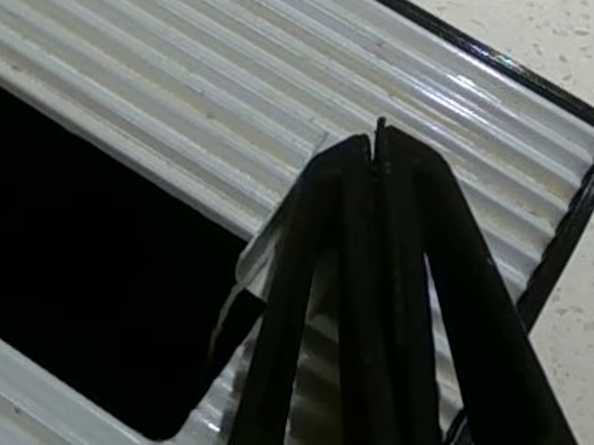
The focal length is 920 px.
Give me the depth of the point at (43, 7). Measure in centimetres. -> 14.0
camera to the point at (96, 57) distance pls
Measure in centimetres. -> 13.6
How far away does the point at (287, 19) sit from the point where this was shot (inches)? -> 5.6
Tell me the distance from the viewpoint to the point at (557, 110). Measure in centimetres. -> 14.2
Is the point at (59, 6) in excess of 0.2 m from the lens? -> Nope
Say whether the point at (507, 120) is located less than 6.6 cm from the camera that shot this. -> Nope
